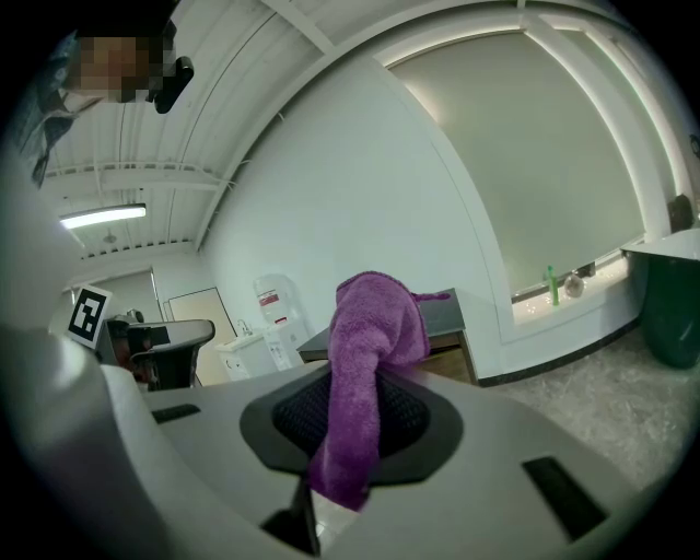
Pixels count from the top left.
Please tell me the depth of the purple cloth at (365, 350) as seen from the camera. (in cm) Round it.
9 cm
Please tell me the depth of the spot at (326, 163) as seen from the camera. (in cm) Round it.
111 cm
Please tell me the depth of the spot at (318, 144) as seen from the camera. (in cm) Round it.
111 cm
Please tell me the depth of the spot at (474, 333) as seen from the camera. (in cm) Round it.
84 cm
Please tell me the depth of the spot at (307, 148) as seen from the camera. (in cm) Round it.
116 cm
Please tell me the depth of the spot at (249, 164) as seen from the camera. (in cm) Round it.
161 cm
